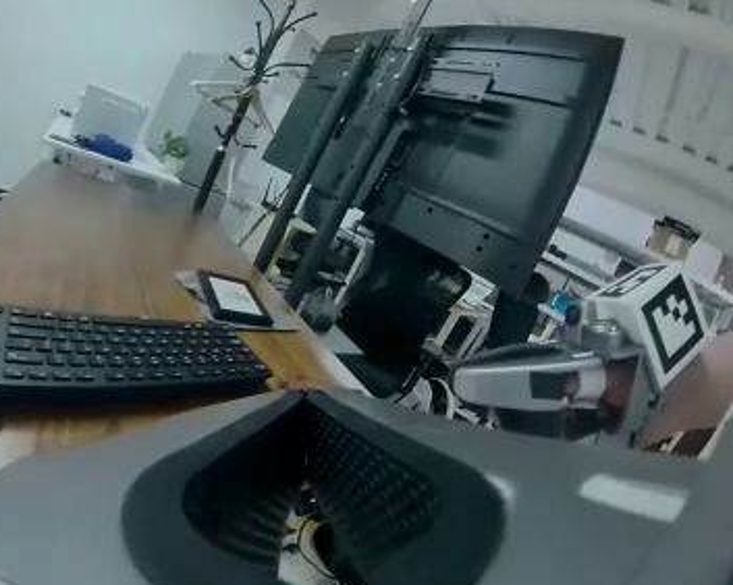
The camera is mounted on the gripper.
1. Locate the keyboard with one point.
(48, 341)
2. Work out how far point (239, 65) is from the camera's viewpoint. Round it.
103 cm
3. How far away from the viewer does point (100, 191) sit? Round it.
61 cm
